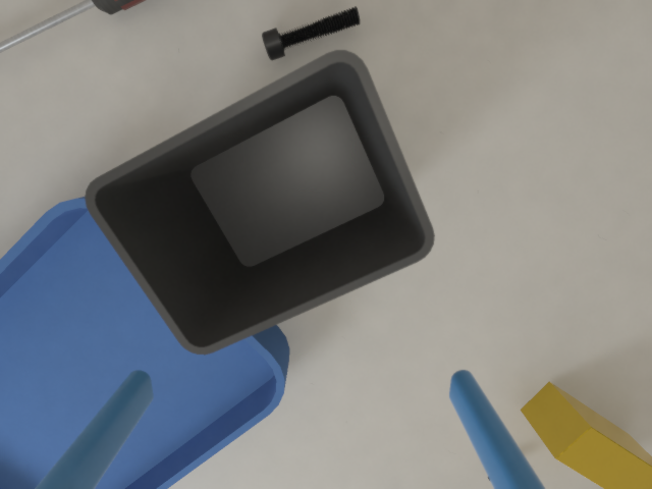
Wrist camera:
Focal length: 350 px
In terms of depth, which comes first from the camera: the screwdriver at (67,15) or the tray at (94,345)?
(a) the tray
(b) the screwdriver
(b) the screwdriver
From where this photo was taken, how far away is the block at (588,441)?
(a) 39.4 cm
(b) 19.8 cm
(b) 19.8 cm
What is the true 3D distance from the tray at (94,345) to the bolt at (308,33)?
(a) 37.2 cm
(b) 21.9 cm
(b) 21.9 cm
